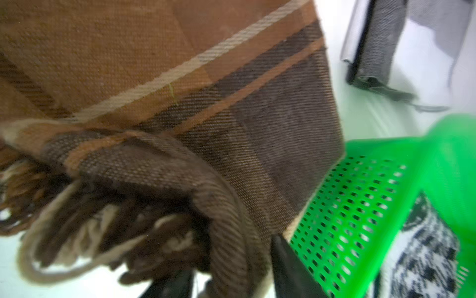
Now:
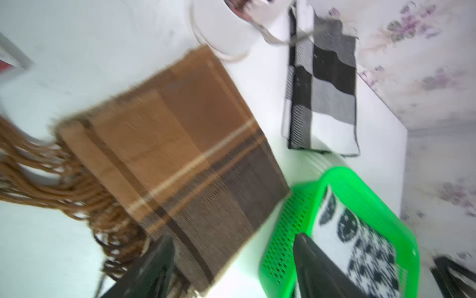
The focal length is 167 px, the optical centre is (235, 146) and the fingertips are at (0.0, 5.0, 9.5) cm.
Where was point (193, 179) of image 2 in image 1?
[176, 106]
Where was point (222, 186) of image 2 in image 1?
[231, 127]
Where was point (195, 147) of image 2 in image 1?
[183, 35]
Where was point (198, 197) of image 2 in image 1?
[183, 141]
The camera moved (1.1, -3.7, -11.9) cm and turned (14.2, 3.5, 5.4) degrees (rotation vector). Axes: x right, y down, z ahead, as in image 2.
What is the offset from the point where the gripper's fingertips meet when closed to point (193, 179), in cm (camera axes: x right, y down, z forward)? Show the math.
Match in image 1: (176, 106)
Lens distortion: small
Corrected for the turn = (176, 106) rotated by (-14.2, -3.5, -5.4) degrees = (164, 154)
Parallax in x = 164 − 193 = -29 px
Pixels from centre = 164 − 235 = -71 px
Depth = (focal length × move right − pixels from centre × move ahead) ÷ parallax = (167 × 1.1 − (-71) × (-11.9)) ÷ (-29) = (183.7 − 844.9) ÷ (-29) = -661.2 ÷ (-29) = 22.8 cm
Right of the camera ≈ -5.8 cm
Down from the camera ≈ 4.2 cm
From the fingertips = (right, down, depth) − fingertips = (-5.8, 4.2, 22.8) − (0.0, 5.0, 9.5) = (-5.8, -0.8, 13.3) cm
Is that point where the fingertips would close? no
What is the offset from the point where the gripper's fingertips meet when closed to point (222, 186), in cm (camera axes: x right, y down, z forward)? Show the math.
Match in image 1: (231, 127)
Lens distortion: small, but non-square pixels can throw off triangulation
Estimated depth ≈ 24.8 cm
Right of the camera ≈ -2.1 cm
Down from the camera ≈ 5.5 cm
From the fingertips = (right, down, depth) − fingertips = (-2.1, 5.5, 24.8) − (0.0, 5.0, 9.5) = (-2.1, 0.5, 15.3) cm
Is that point where the fingertips would close? no
